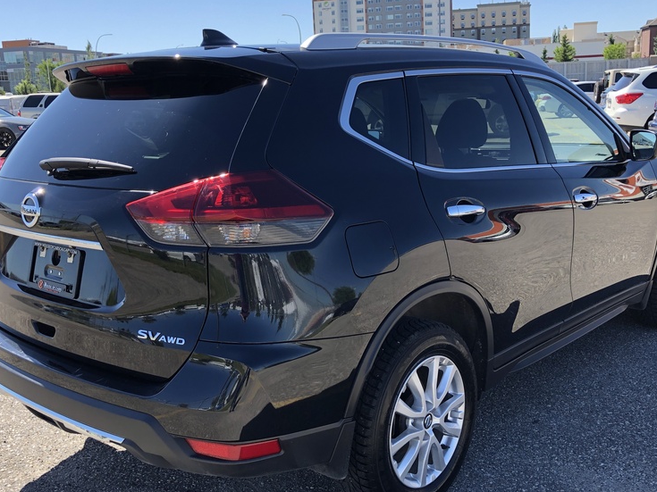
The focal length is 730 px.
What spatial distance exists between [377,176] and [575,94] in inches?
78.4

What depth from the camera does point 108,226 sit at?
94.5 inches

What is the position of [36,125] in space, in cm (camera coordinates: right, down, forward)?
(-126, -52, 313)

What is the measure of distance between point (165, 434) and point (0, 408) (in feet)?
6.70

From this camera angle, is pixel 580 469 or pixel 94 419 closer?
pixel 94 419

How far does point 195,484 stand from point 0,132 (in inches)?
969

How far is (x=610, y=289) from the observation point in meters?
4.12

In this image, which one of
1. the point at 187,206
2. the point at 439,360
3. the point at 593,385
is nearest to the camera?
the point at 187,206

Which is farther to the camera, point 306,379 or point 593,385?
point 593,385

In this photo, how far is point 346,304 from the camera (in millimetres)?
2441

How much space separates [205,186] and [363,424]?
1013 mm

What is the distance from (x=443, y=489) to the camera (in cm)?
298

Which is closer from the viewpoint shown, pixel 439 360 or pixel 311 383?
pixel 311 383

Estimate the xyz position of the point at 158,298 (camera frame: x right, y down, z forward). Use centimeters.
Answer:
(-55, 17, 235)

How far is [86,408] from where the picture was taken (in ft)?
8.10

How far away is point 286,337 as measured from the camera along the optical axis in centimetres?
231

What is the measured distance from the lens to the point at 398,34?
3.45m

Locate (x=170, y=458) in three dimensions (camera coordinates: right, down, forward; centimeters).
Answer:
(-52, 70, 237)

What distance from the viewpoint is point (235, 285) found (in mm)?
2270

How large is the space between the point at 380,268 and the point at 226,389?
0.68 m

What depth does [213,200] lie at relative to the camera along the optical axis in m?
2.27

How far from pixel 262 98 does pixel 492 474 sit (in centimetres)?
192

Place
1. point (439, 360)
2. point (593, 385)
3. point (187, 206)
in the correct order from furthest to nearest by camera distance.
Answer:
point (593, 385), point (439, 360), point (187, 206)
